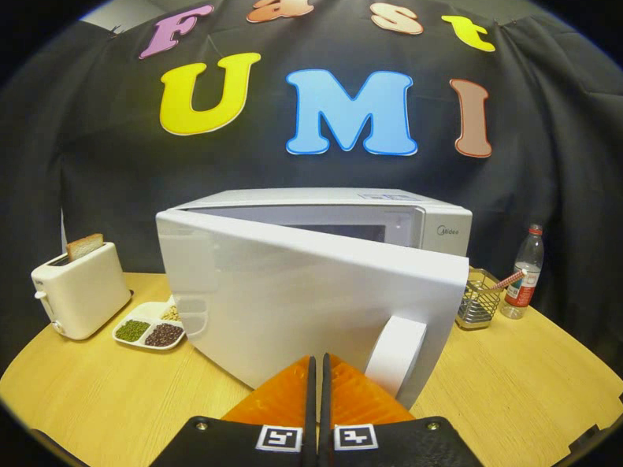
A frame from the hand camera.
depth reading for the point at (x=501, y=322): 383 mm
half-open microwave door pixel: (x=315, y=309)
real distance the point at (x=477, y=194) to the point at (x=232, y=155): 696 mm
